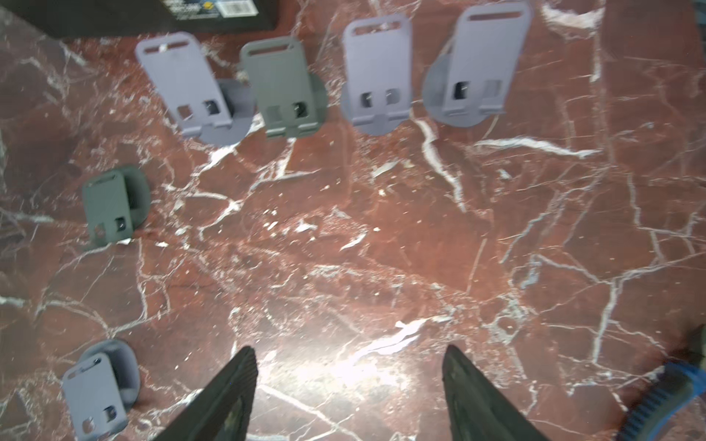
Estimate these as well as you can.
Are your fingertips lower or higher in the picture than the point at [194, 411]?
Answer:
Higher
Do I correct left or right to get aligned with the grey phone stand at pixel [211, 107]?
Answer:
Left
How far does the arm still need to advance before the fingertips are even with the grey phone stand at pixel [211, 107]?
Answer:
22.4 cm
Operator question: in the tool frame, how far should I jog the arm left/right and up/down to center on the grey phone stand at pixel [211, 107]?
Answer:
14.7 cm left, then 6.7 cm up
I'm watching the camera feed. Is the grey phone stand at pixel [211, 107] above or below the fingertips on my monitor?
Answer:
Above
